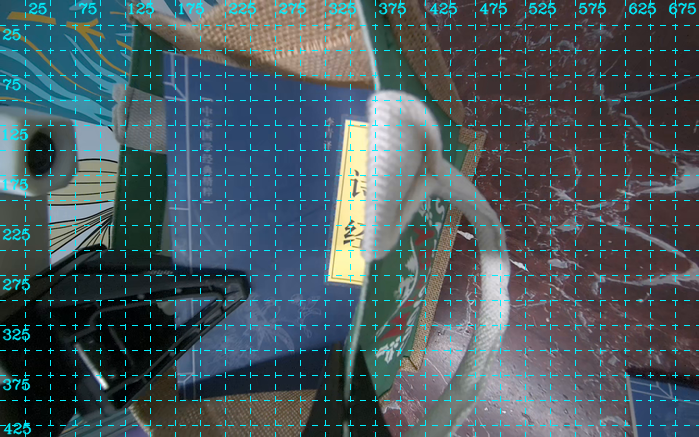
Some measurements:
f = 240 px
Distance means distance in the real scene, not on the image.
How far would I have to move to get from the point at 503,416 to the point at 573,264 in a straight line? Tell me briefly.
About 15 cm, straight-line.
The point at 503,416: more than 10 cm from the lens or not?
Yes
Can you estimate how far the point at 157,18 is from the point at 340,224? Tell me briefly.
16 cm
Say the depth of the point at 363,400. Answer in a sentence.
The point at 363,400 sits about 7 cm away.
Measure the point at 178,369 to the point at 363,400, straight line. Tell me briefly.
approx 14 cm
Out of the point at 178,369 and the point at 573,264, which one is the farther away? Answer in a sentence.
It would be the point at 573,264.
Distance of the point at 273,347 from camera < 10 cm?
No
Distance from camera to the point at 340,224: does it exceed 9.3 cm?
Yes
